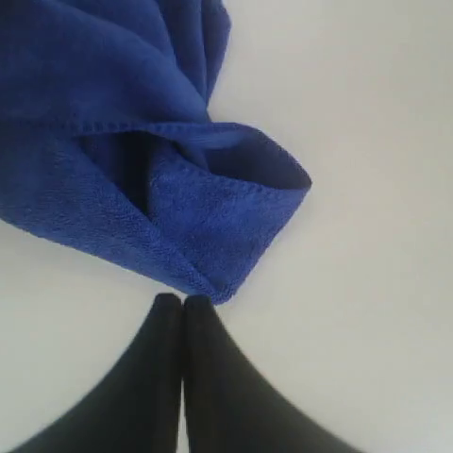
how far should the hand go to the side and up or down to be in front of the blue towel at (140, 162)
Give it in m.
0.018 metres left; 0.011 metres up.
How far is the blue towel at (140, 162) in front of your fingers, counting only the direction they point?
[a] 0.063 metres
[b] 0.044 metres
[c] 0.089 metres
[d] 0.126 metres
[d]
